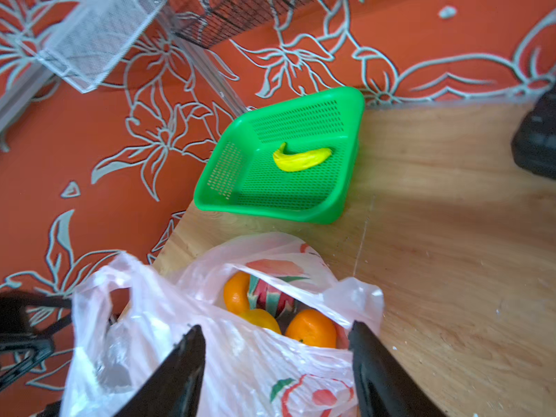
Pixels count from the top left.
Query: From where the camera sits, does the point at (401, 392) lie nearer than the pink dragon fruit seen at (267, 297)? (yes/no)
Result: Yes.
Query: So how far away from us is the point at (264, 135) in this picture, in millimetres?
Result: About 620 mm.
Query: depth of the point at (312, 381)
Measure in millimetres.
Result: About 175 mm.
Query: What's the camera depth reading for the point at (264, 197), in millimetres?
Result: About 558 mm.
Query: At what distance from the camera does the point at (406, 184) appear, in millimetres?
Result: About 390 mm.
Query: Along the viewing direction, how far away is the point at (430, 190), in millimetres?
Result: About 363 mm.
